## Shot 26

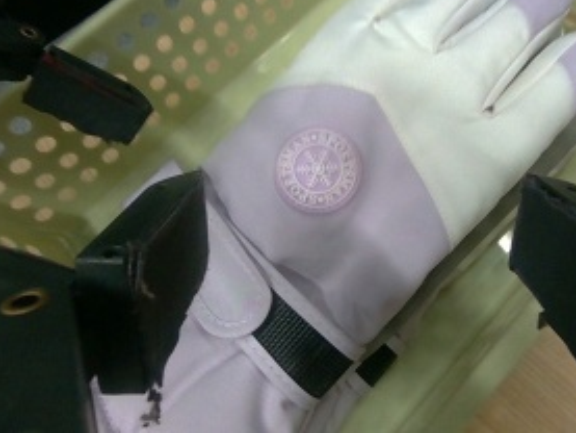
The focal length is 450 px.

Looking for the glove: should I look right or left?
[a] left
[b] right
b
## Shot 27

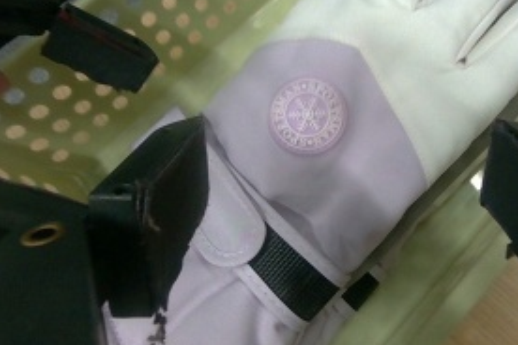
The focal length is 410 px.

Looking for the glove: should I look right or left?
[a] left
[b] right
b
